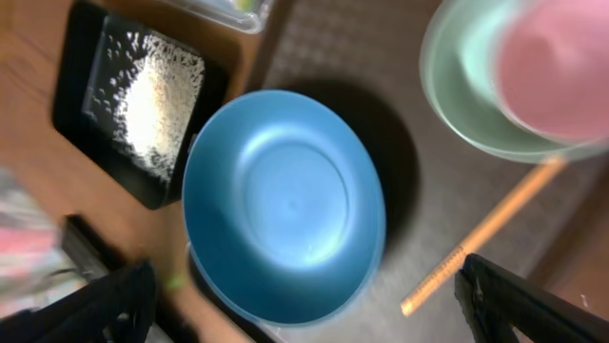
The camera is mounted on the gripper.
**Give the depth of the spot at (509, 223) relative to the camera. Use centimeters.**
about 22.0 cm

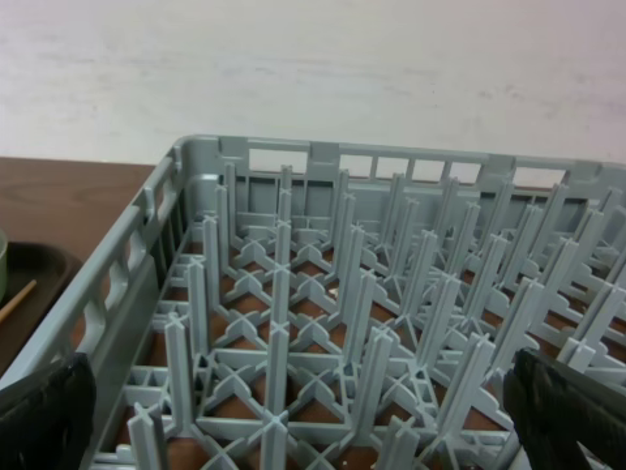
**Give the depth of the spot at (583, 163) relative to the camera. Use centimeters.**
about 45.4 cm

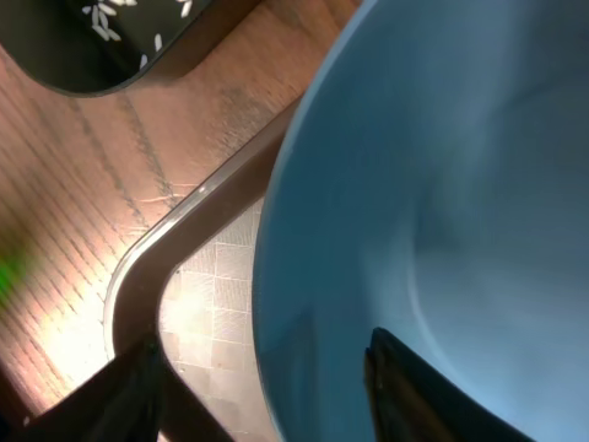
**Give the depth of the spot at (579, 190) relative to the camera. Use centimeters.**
about 11.9 cm

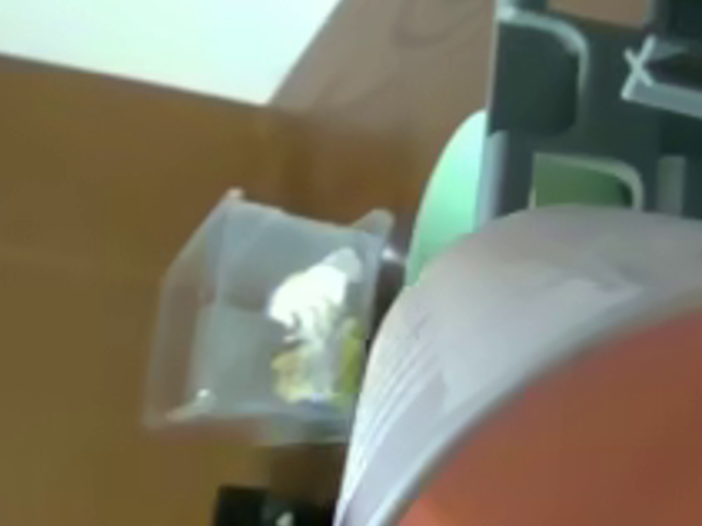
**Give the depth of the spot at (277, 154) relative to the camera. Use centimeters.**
about 111.5 cm

